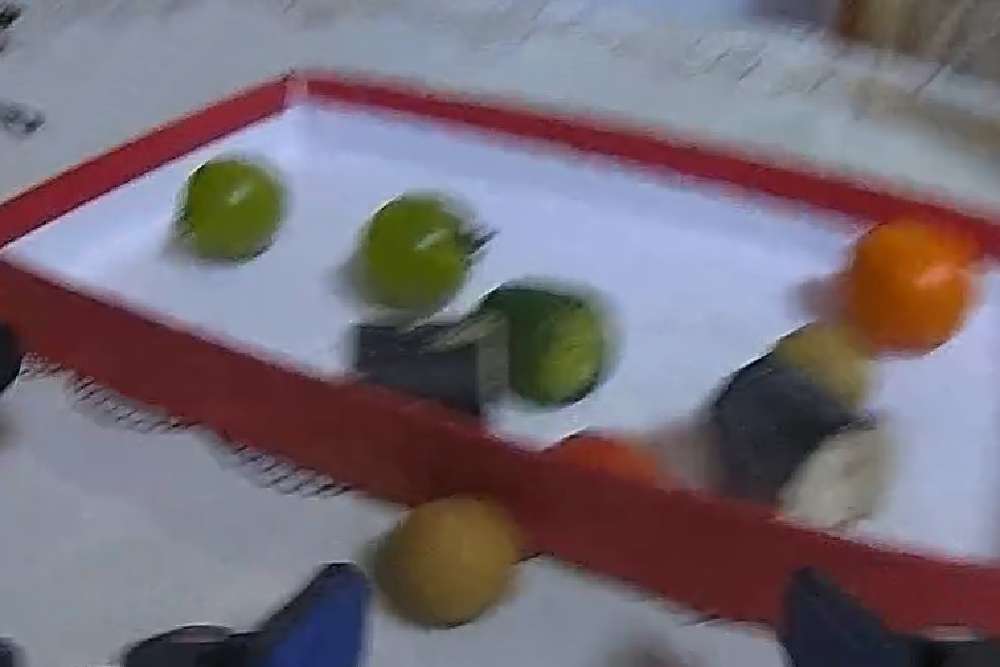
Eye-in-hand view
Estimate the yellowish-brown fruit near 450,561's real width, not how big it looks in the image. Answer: About 3.0 cm
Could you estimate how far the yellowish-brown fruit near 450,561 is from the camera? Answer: About 18.5 cm
